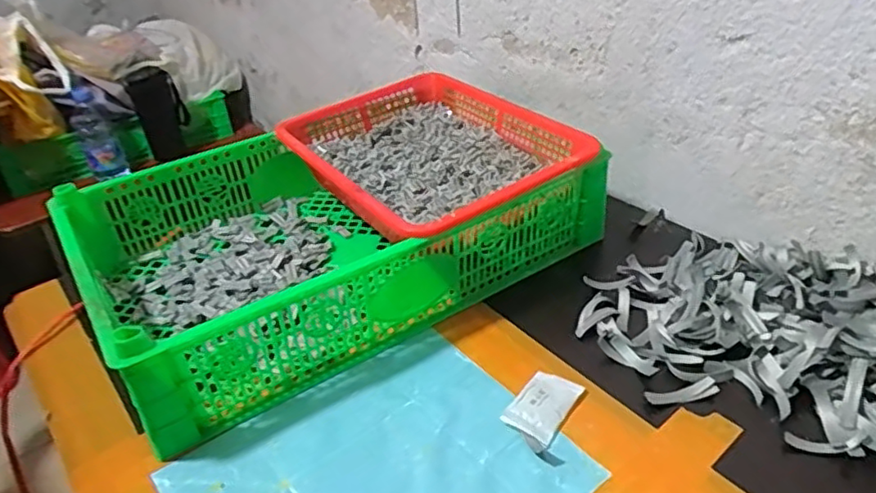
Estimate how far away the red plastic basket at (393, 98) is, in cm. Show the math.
Opposite edges: (274, 130), (600, 150)
Physical size ~ 34.9 cm
Size in pixels = sqrt((600 - 274)**2 + (150 - 130)**2) = 327 px
Focal length ~ 630 px
Distance = focal length * physical size / size in pixels = 630 * 34.9 / 327 = 67.2 cm
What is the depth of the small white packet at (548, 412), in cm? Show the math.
Opposite edges: (575, 382), (532, 450)
Physical size ~ 6.1 cm
Size in pixels = sqrt((575 - 532)**2 + (450 - 382)**2) = 80 px
Distance = focal length * physical size / size in pixels = 630 * 6.1 / 80 = 48.0 cm
